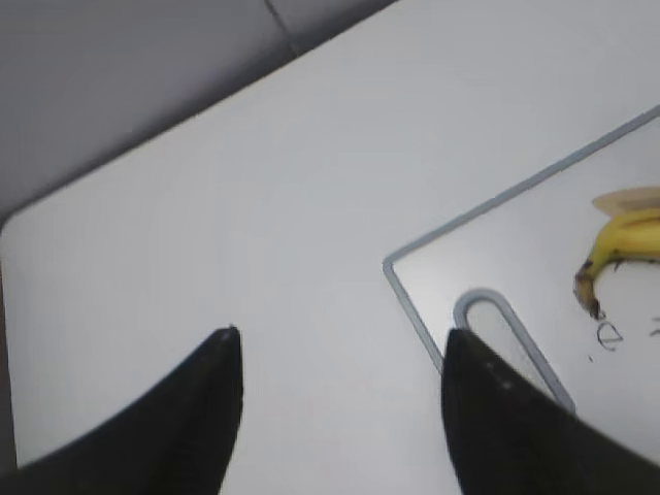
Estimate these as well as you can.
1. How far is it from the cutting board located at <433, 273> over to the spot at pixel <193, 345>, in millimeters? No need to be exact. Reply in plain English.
Approximately 216 mm.
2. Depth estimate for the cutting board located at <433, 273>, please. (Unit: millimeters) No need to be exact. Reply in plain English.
Maybe 394 mm.
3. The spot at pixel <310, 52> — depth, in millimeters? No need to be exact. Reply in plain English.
523 mm or so.
